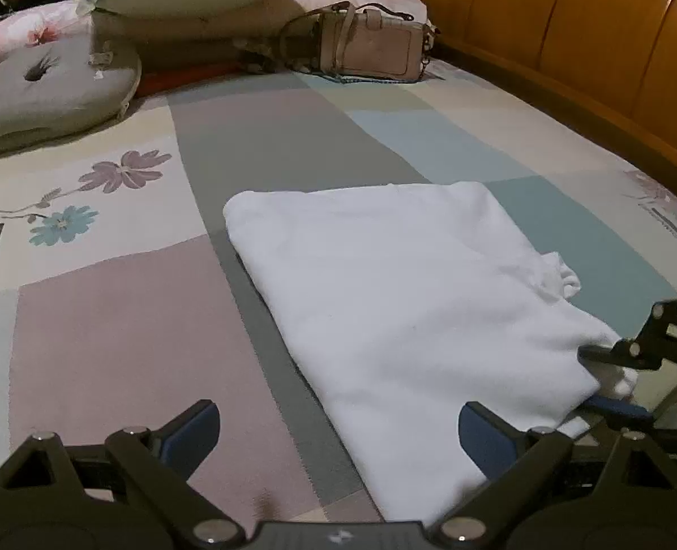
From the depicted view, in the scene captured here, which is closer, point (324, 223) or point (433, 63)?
point (324, 223)

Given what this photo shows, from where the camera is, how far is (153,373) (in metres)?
0.231

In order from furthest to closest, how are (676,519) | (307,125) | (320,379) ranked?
(307,125)
(320,379)
(676,519)

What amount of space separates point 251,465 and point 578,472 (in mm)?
166

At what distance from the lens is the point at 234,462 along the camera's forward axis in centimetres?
19.7

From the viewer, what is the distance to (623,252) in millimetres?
384

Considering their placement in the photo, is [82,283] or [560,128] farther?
[560,128]

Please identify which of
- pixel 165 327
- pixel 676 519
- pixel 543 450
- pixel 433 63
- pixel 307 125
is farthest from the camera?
pixel 433 63

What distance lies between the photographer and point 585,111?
68.5cm

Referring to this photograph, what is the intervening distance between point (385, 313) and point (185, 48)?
2.395 ft

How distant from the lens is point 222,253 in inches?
12.67

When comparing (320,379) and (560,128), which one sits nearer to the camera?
(320,379)

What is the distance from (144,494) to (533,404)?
0.738 ft

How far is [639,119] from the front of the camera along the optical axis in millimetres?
594

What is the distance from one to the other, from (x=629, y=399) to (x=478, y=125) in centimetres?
49.7

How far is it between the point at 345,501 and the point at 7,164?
1.898ft

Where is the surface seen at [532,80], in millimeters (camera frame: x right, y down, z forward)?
(417, -433, 782)

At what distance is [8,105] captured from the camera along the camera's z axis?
0.424m

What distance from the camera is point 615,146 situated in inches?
25.48

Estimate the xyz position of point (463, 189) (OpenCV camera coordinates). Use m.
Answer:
(0.114, -0.080, 0.371)

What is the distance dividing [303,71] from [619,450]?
0.809 m

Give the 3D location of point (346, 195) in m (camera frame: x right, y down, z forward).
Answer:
(0.007, -0.068, 0.355)

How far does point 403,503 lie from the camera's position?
0.589ft
